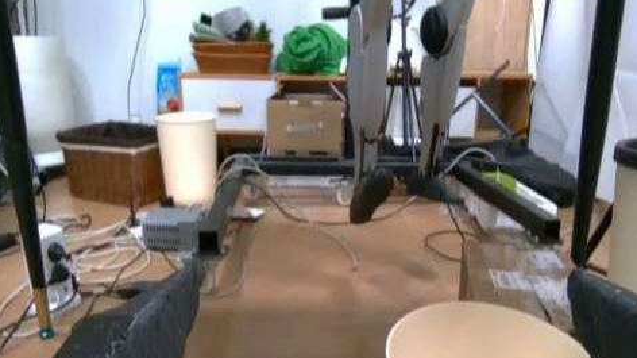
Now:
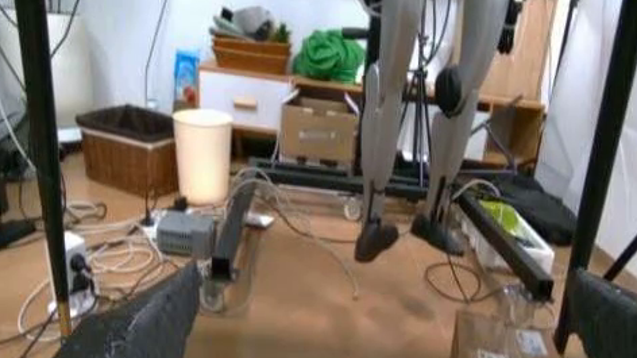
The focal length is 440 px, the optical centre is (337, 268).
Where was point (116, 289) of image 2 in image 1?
[100, 284]
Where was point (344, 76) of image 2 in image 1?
[328, 67]
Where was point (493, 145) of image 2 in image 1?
[483, 117]
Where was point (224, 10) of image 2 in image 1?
[203, 15]
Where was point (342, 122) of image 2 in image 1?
[329, 109]
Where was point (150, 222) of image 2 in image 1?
[136, 223]
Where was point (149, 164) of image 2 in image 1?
[133, 170]
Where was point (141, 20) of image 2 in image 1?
[120, 39]
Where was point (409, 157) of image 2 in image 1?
[399, 141]
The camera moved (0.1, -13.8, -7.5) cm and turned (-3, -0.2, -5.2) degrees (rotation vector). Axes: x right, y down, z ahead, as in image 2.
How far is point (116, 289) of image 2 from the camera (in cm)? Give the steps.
In image 1: (100, 284)
Lens distortion: small
Corrected for the turn = (100, 284) rotated by (3, 0.2, 5.2) degrees = (102, 240)
Parallax in y = 240 - 289 = -49 px
Pixels from centre = 240 - 268 = -28 px
Depth = (focal length * move down - pixels from centre * move ahead) / parallax = (440 * (-13.8) - (-28) * (-7.5)) / (-49) = (-6072 - 210) / (-49) = -6282 / (-49) = 128.2 cm
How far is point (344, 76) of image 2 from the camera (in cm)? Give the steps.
In image 1: (328, 67)
Lens distortion: small, but non-square pixels can throw off triangulation
Depth ~ 224.4 cm
